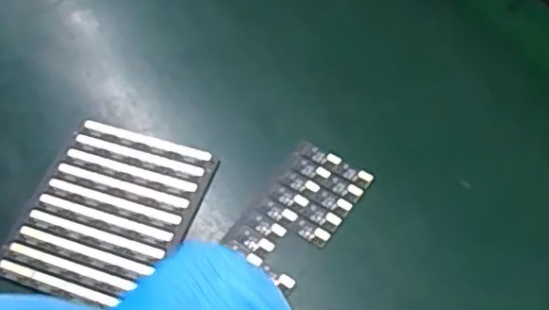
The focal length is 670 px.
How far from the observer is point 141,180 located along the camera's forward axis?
367mm

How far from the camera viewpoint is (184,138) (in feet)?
1.24

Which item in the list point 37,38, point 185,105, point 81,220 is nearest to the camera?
point 81,220

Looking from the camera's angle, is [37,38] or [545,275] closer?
[545,275]

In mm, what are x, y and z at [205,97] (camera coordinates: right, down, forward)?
(-41, -33, 392)

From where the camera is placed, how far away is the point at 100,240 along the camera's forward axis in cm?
34.9

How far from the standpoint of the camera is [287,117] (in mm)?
376

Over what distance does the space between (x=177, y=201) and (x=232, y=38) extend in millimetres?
112

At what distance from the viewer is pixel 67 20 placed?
445 mm

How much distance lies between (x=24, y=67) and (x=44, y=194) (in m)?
0.10

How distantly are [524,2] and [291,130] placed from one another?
0.18 metres

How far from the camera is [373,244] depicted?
0.34 m

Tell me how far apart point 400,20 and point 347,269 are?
0.17 metres

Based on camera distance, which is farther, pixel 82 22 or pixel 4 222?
pixel 82 22

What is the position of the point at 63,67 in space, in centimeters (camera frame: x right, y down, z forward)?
(-13.1, -5.4, 41.6)

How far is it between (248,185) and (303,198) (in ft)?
0.10

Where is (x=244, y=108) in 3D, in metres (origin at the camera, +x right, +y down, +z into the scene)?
(-0.017, -0.027, 0.384)

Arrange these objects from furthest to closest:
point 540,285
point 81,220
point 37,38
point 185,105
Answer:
point 37,38
point 185,105
point 81,220
point 540,285

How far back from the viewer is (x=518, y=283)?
325 mm

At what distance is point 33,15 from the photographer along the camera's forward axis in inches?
17.74

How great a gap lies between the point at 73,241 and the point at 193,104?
0.10 meters

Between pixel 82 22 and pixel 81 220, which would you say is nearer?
pixel 81 220

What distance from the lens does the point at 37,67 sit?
418 millimetres
